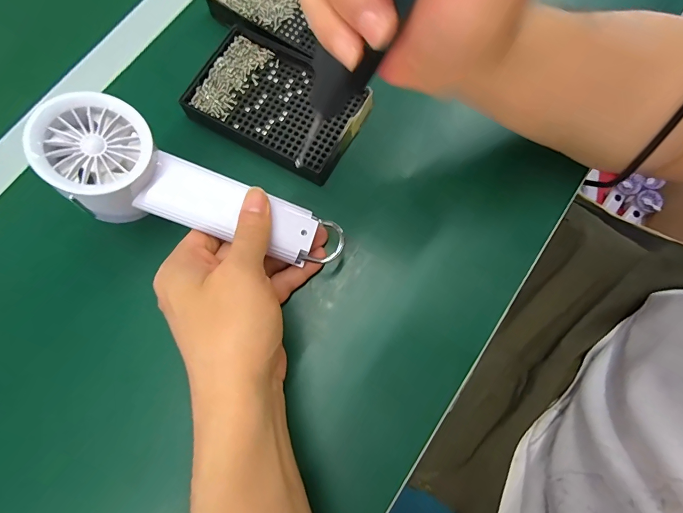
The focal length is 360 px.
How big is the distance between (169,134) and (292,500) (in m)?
0.337

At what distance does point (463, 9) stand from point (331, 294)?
0.650 feet

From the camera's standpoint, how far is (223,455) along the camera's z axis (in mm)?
187

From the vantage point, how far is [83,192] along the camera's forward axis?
0.660 ft

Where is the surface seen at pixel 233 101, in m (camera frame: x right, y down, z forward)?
(-0.091, -0.131, 0.305)

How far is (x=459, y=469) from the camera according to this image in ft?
1.271

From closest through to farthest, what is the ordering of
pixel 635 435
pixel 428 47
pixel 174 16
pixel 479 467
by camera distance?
pixel 428 47 → pixel 635 435 → pixel 174 16 → pixel 479 467

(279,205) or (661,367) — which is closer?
(279,205)

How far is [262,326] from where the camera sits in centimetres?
19.9

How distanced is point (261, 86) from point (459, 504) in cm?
46.6

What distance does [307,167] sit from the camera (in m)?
0.293

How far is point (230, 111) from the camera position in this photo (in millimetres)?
304

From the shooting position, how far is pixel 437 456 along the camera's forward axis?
1.276 feet

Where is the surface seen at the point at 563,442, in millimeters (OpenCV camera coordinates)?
(206, 172, 333)

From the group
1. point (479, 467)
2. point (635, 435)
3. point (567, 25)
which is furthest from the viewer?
point (479, 467)

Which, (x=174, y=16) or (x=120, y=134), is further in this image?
(x=174, y=16)

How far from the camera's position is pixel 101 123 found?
219mm

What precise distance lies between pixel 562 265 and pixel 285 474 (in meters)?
0.393

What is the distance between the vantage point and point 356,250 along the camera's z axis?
0.290 metres

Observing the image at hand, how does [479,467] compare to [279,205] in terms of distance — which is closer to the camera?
[279,205]

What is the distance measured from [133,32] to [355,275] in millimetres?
304

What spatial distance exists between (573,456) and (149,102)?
1.651ft

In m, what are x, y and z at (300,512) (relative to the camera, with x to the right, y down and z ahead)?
(-0.024, 0.149, 0.210)
